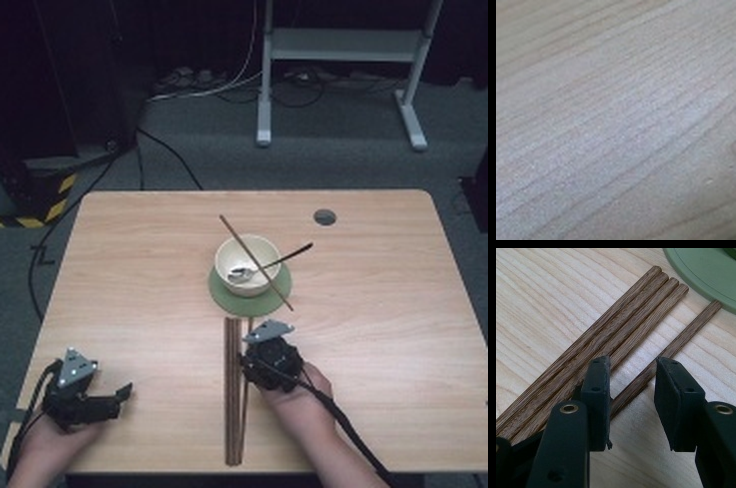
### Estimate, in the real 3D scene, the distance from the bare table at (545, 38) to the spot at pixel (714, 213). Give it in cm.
7.2

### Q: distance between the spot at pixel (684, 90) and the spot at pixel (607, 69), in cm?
2.4

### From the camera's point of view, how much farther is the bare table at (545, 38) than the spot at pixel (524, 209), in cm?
3.2

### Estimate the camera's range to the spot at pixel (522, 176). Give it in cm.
10.9

